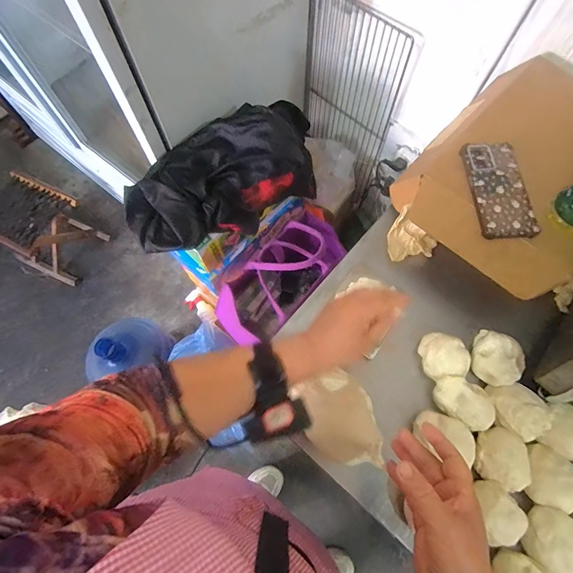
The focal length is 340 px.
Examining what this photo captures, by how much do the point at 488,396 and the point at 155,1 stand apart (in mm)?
808

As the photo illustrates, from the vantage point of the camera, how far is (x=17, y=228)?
47.67 inches

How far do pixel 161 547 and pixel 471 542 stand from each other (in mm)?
239

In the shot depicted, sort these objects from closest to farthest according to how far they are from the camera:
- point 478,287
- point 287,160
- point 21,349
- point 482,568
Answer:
point 482,568 → point 478,287 → point 287,160 → point 21,349

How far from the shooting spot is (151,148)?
75.5 cm

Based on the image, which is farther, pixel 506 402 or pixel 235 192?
pixel 235 192

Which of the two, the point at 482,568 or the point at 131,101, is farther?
the point at 131,101

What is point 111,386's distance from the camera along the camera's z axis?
1.032 feet

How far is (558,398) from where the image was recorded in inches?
18.34

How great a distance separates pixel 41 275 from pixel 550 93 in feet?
5.602

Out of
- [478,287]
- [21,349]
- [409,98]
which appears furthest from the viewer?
[21,349]

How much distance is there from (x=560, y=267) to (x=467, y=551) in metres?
0.402

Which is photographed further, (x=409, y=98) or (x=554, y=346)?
(x=409, y=98)

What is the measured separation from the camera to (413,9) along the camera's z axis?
74.4 centimetres

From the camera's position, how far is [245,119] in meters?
0.758

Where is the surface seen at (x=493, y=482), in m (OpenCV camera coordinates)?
(0.264, 0.251, 0.440)

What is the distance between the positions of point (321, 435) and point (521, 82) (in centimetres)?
65.5

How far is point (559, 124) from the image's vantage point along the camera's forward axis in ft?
1.747

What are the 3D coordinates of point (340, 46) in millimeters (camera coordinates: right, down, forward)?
(144, -644, 924)

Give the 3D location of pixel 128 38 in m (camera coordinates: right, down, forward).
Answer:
(-0.267, -0.420, 0.584)

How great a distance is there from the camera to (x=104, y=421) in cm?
27.4

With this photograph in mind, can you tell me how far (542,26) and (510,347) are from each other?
58.8 cm

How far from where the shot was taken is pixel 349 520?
3.844 feet
